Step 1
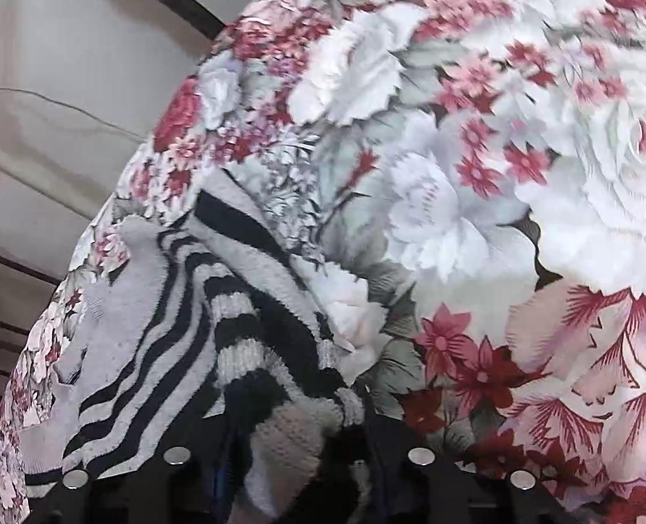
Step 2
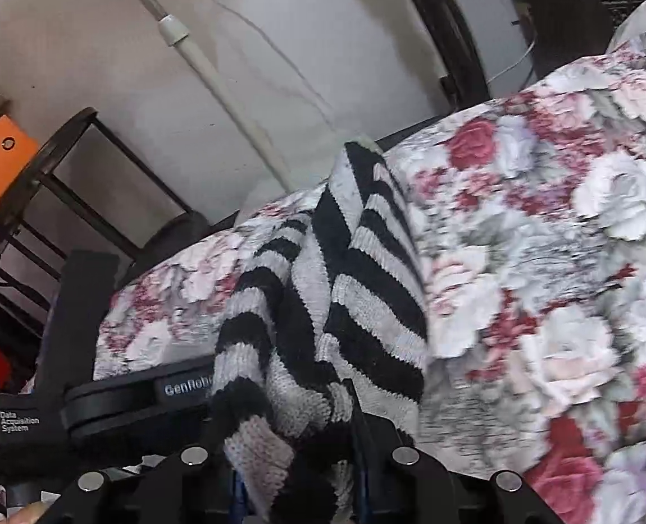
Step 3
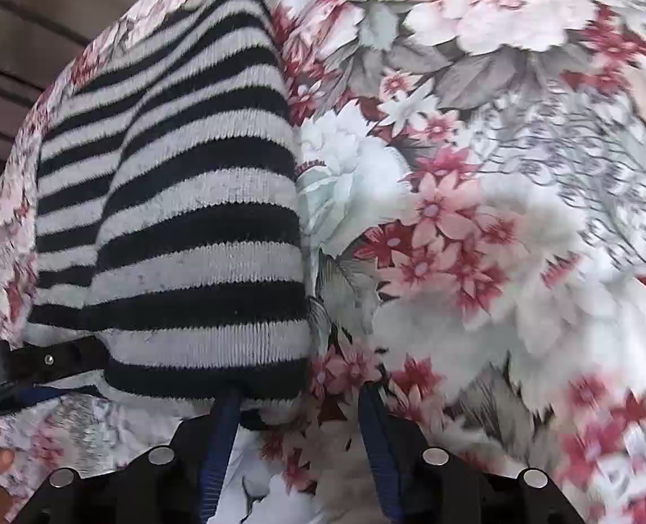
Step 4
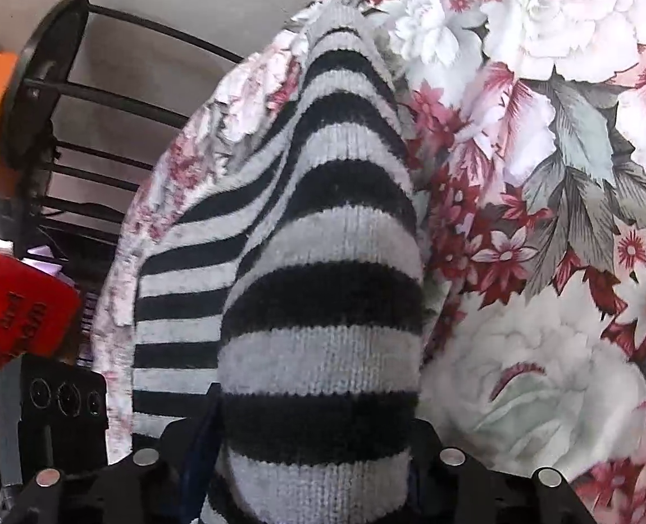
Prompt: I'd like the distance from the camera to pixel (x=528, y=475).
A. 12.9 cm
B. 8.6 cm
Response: B

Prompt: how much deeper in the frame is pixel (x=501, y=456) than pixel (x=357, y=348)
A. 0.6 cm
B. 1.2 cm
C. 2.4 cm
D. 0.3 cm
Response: C

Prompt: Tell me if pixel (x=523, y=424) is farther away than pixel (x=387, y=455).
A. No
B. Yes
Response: B

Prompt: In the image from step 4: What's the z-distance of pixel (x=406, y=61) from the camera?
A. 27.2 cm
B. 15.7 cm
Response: B

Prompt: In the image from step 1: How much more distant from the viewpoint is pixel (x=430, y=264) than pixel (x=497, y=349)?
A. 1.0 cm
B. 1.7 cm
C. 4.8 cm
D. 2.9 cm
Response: D

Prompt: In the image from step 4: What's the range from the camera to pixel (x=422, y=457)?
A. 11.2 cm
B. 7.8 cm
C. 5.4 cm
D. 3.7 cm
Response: B

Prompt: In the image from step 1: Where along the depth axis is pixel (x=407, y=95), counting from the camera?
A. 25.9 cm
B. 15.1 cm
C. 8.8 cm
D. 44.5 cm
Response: B

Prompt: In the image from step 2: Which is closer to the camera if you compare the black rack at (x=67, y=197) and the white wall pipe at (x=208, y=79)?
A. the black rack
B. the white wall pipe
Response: B

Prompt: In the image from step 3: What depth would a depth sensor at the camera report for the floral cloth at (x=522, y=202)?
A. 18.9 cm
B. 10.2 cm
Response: B

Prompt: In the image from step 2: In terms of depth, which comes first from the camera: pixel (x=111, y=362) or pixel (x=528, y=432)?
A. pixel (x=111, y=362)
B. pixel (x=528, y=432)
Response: B

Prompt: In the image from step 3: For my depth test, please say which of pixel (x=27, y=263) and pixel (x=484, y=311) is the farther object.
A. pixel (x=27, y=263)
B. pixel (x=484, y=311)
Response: A

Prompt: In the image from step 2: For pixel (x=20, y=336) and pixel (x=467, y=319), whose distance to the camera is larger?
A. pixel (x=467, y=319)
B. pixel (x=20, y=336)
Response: B

